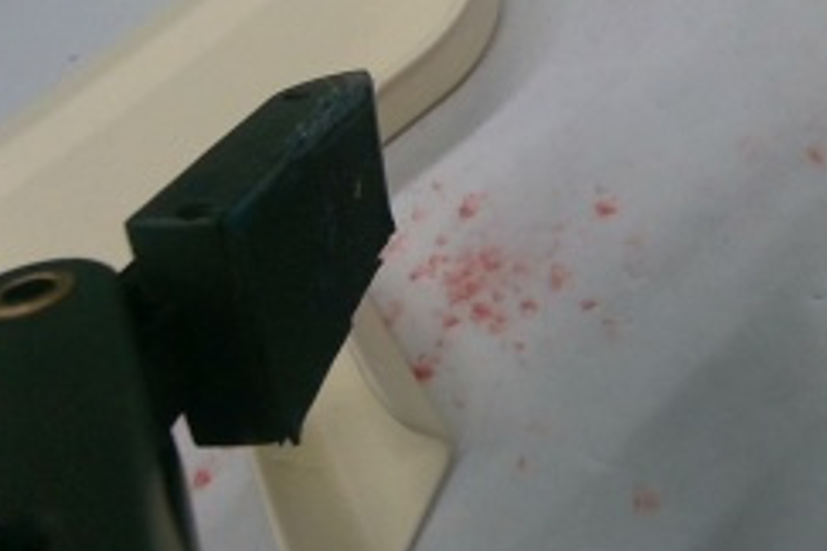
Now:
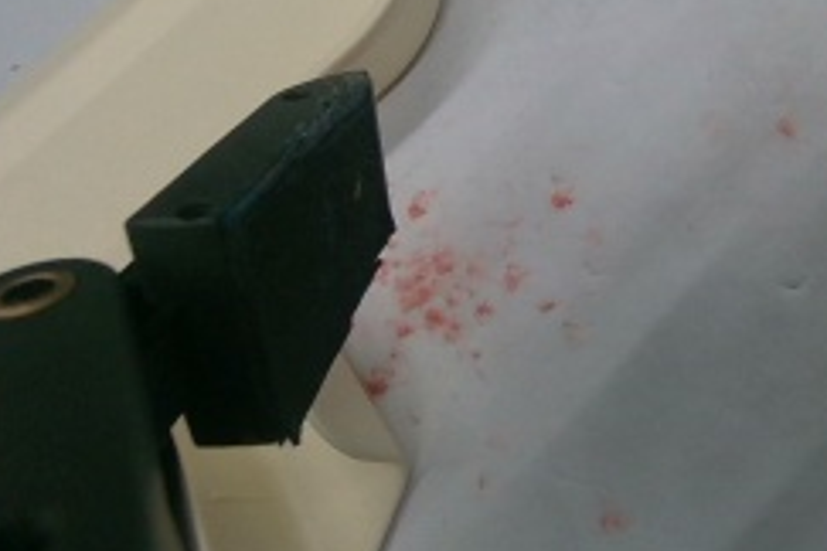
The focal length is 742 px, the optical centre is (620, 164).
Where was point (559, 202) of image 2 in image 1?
[603, 210]
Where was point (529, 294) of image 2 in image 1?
[571, 292]
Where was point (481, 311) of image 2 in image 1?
[525, 306]
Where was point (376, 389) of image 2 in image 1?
[422, 373]
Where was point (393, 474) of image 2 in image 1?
[437, 452]
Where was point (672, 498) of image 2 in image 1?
[701, 483]
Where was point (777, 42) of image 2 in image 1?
[809, 77]
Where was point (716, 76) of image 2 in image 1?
[752, 104]
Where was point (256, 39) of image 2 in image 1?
[316, 45]
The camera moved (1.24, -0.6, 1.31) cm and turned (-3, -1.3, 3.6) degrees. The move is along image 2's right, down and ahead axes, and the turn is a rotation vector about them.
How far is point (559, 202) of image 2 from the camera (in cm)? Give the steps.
Match in image 1: (603, 210)
Lens distortion: small
Without the rotation = (603, 210) rotated by (3, 1.3, -3.6) degrees = (622, 172)
Shift in x = 622 − 559 = 63 px
Pixels from centre = 622 − 620 = 2 px
Depth = (focal length × move right − pixels from centre × move ahead) / shift = (742 × 1.24 − 2 × 1.31) / 63 = (920.08 − 2.62) / 63 = 917.46 / 63 = 14.6 cm
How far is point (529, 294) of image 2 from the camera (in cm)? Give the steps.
Match in image 1: (571, 292)
Lens distortion: small
Without the rotation = (571, 292) rotated by (3, 1.3, -3.6) degrees = (595, 254)
Shift in x = 595 − 529 = 66 px
Pixels from centre = 595 − 620 = -25 px
Depth = (focal length × move right − pixels from centre × move ahead) / shift = (742 × 1.24 − (-25) × 1.31) / 66 = (920.08 − (-32.75)) / 66 = 952.83 / 66 = 14.4 cm
